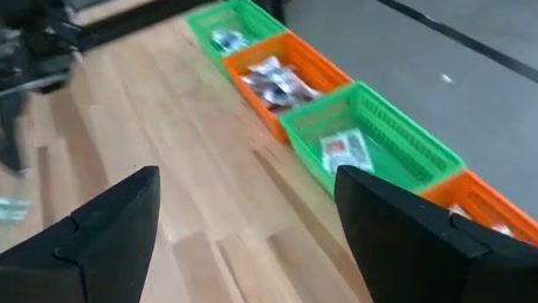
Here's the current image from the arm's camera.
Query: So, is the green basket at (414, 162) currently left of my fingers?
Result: no
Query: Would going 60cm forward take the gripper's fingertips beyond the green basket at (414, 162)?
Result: yes
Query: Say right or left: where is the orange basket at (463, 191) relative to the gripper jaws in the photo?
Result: right
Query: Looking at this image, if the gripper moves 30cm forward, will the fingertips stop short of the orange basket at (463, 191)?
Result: no
